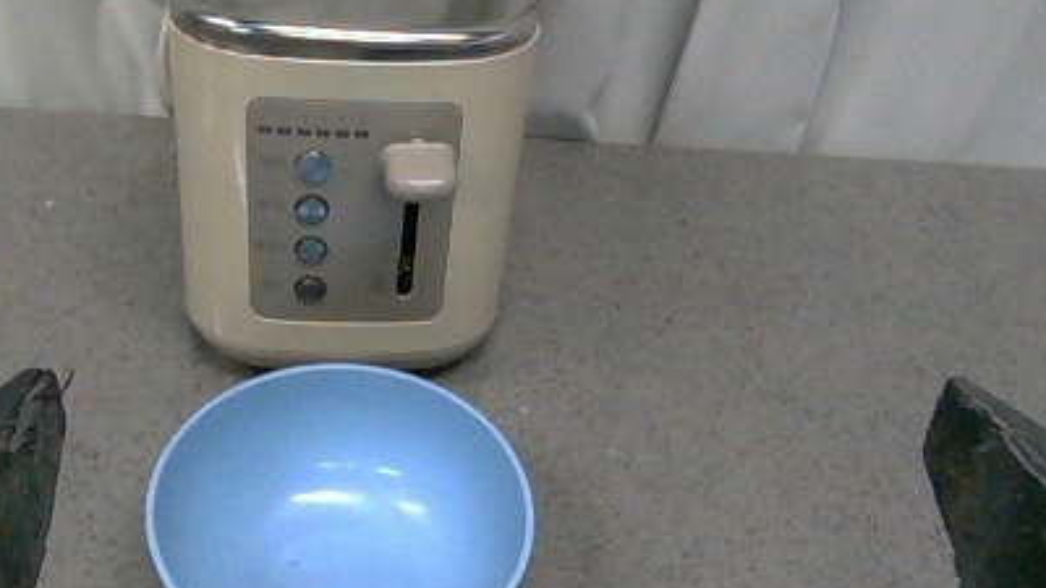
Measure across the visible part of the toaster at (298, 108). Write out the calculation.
Actual size ≈ 14.2 cm
Edge pixels: (174, 105), (524, 115)
Size in pixels = √((524 - 174)² + (115 - 105)²) = 350 px
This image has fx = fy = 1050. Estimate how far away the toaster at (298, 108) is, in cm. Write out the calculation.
Depth = focal length × actual size / size in pixels = 1050 × 14.2 / 350 = 42.6 cm
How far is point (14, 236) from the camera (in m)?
0.581
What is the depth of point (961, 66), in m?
0.668
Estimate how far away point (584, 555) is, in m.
0.421
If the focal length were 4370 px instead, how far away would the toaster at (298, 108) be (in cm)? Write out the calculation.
Depth = focal length × actual size / size in pixels = 4370 × 14.2 / 350 = 177.3 cm
